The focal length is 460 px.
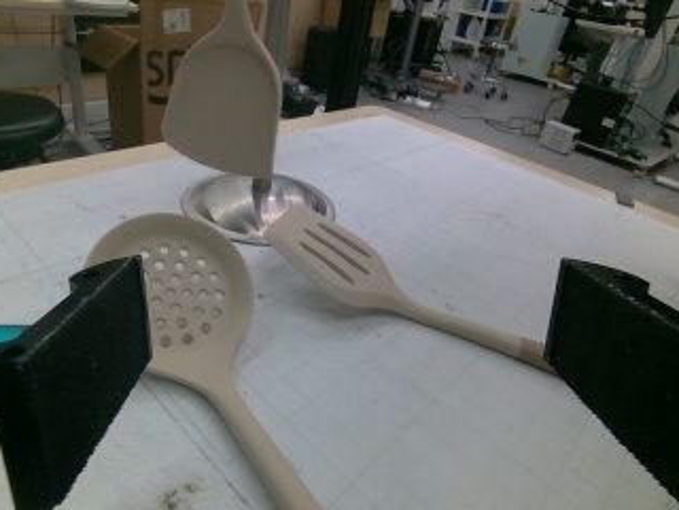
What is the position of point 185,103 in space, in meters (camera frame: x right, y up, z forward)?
(-0.119, 0.117, 0.346)

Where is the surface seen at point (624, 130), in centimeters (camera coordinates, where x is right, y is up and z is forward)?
(177.1, 77.5, 300.9)

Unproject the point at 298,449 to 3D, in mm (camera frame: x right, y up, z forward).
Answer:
(-22, -100, 237)

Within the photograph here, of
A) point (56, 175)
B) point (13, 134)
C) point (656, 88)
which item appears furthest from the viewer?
point (656, 88)

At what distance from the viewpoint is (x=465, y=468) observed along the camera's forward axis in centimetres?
24.7

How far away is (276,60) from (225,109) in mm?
66

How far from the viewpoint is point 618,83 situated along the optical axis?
10.075ft

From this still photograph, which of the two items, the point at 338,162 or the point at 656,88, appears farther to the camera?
the point at 656,88

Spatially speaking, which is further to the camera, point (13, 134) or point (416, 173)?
point (13, 134)

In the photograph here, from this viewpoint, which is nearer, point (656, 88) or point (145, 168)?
point (145, 168)

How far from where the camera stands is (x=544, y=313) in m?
0.382

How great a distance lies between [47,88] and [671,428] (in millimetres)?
2411

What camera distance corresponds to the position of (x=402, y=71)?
3561 mm

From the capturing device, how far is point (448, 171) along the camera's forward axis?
24.25 inches

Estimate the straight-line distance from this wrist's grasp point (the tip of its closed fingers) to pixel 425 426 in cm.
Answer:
18.2

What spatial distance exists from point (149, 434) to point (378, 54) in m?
3.797

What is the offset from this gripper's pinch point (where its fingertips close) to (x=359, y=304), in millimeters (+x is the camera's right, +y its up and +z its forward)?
(13, -27, 210)

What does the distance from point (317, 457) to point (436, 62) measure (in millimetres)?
4043

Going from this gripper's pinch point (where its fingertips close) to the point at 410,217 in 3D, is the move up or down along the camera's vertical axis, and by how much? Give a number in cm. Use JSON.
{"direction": "up", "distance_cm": 4.6}

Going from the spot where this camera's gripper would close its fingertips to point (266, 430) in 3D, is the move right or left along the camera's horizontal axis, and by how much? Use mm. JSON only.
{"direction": "left", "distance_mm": 39}

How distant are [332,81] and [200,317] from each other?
152.6 cm

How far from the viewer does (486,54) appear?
478.7 centimetres

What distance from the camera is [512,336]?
12.91 inches

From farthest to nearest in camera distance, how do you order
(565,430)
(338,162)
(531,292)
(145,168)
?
(338,162), (145,168), (531,292), (565,430)

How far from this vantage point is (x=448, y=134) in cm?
77.9

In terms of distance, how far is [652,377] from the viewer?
0.237ft

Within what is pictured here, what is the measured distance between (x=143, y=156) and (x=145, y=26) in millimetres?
1286
